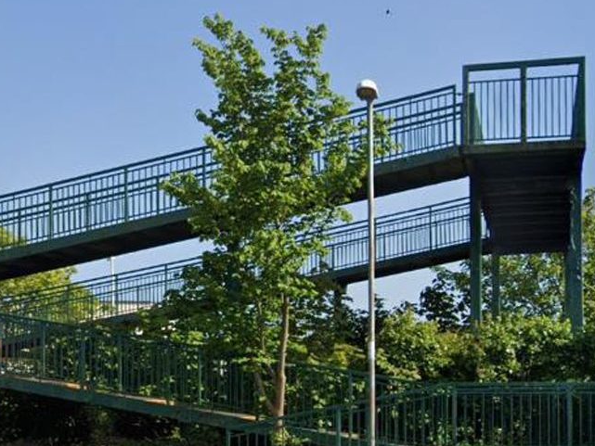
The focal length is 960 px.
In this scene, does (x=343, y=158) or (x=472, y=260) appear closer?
(x=343, y=158)

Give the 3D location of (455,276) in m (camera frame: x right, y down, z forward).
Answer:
(4.22, 1.47, 26.36)

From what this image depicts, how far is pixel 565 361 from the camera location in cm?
1599

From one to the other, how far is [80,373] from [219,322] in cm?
295

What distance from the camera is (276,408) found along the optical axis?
15.9m

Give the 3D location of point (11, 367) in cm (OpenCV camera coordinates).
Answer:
(-531, 269, 1728)

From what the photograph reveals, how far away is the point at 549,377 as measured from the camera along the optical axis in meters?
16.0

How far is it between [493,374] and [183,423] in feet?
19.3

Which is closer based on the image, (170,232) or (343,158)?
(343,158)

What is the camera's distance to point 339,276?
72.3 ft

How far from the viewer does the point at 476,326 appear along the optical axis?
17316 mm

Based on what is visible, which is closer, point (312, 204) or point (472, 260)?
point (312, 204)

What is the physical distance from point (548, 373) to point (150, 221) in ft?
25.5

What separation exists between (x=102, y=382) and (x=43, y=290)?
7417 millimetres

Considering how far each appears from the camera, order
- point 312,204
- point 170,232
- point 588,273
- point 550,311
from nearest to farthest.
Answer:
point 312,204
point 170,232
point 588,273
point 550,311

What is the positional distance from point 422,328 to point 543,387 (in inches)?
162

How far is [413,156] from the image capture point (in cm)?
1850

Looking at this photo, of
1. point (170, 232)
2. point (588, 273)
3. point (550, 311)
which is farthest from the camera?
point (550, 311)

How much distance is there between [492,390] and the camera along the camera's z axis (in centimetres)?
1348

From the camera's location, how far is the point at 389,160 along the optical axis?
18.4 meters

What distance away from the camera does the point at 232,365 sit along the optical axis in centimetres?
1639

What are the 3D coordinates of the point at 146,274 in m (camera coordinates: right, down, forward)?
(-3.41, 1.17, 21.31)

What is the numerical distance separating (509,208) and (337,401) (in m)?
7.72
